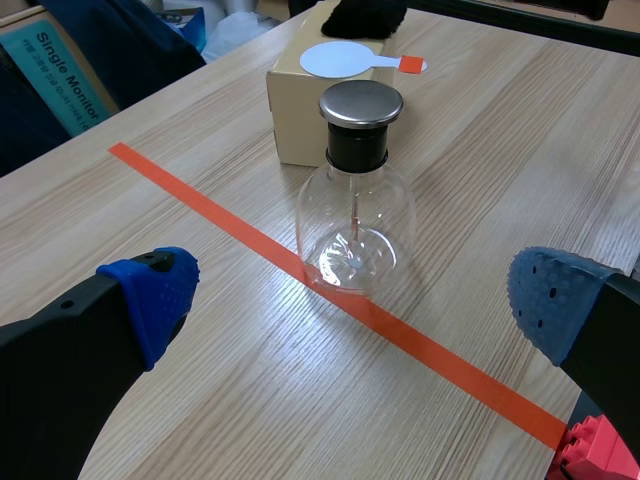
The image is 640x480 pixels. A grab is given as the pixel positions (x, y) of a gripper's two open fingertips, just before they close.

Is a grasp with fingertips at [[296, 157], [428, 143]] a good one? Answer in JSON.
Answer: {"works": true}

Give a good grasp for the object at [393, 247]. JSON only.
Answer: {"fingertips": [[304, 136], [413, 163]]}

